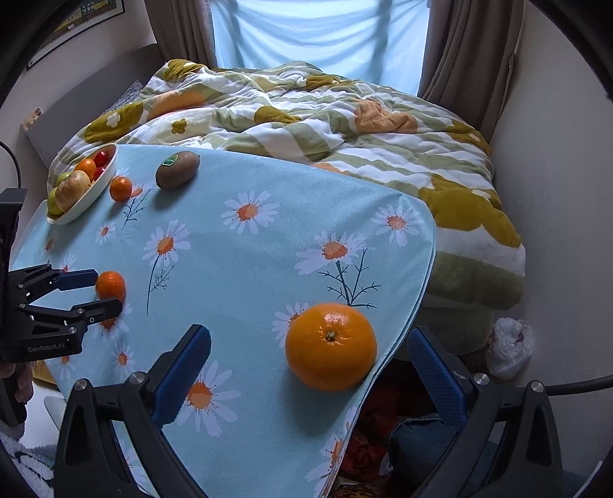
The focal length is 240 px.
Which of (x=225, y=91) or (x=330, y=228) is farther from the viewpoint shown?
(x=225, y=91)

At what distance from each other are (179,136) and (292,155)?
0.464m

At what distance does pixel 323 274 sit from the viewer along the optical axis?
20.2cm

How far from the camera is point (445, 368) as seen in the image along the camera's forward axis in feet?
0.238

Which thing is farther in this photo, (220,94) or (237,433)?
(220,94)

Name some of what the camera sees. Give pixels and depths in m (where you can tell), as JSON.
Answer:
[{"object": "large orange", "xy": [330, 346], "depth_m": 0.125}, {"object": "rumpled quilt", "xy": [326, 114], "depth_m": 0.590}, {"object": "white bag", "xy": [509, 346]}]

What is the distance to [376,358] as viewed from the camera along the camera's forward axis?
0.134 m

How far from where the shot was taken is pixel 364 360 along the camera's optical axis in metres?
0.124

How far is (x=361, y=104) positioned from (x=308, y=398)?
0.803 m

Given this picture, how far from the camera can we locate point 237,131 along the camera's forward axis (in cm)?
65.9

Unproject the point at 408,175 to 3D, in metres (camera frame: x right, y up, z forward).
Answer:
(0.224, 0.190, 0.463)

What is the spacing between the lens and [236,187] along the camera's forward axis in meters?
0.258

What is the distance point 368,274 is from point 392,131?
652 mm

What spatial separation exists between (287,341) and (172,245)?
16.6 centimetres

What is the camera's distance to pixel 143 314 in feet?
0.596

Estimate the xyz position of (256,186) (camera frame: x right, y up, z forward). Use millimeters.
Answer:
(-58, 87, 257)

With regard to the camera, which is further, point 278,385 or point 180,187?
point 180,187

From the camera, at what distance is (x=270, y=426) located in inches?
5.55
